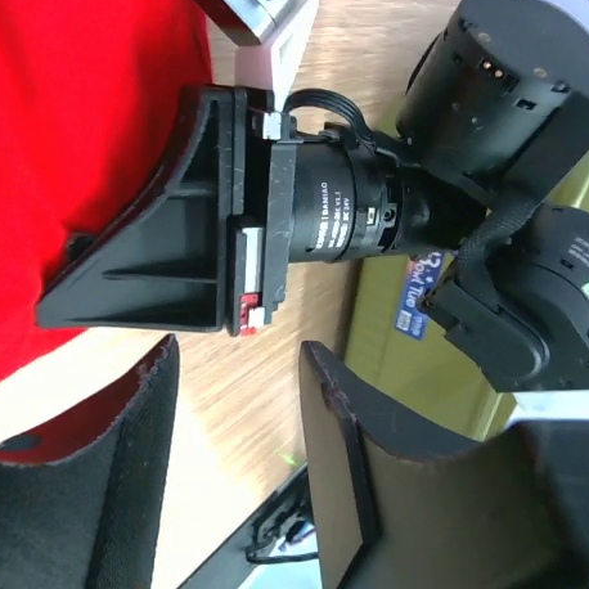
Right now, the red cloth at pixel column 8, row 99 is 13 cm from the gripper tips.
